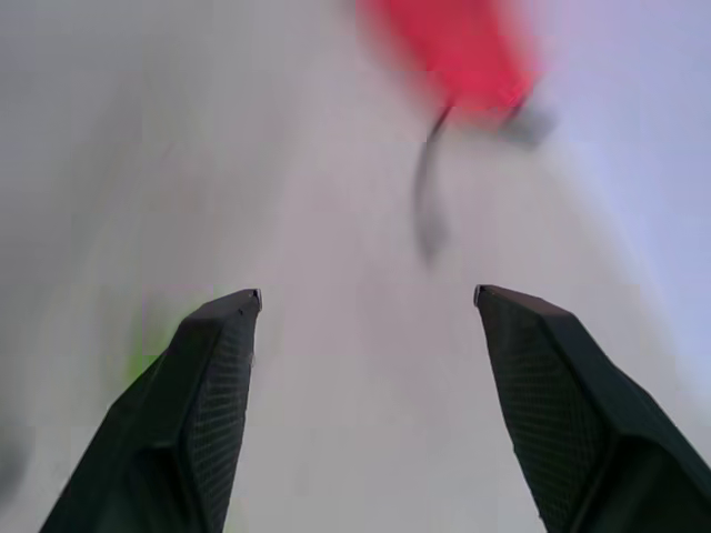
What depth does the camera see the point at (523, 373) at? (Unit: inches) 3.0
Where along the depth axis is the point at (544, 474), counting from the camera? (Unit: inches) 2.8
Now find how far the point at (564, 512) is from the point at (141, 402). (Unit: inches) 2.5
